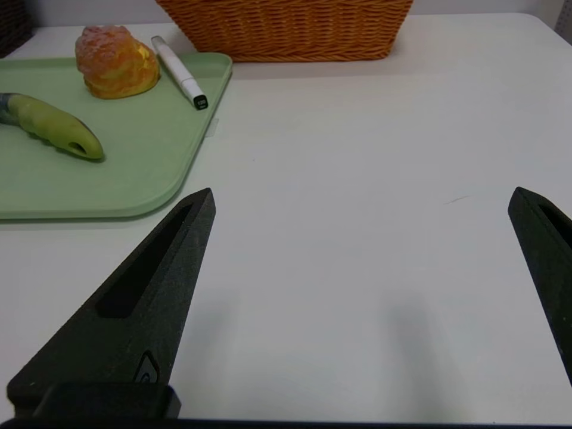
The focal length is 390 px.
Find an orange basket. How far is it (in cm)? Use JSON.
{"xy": [294, 27], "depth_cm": 41.1}
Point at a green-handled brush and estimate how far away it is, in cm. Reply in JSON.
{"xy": [37, 119], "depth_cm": 31.8}
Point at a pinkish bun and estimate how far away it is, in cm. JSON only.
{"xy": [115, 60], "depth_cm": 37.0}
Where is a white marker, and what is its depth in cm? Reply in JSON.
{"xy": [179, 72], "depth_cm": 38.8}
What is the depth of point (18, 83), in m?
0.427
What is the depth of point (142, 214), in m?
0.272
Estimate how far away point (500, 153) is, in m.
0.309
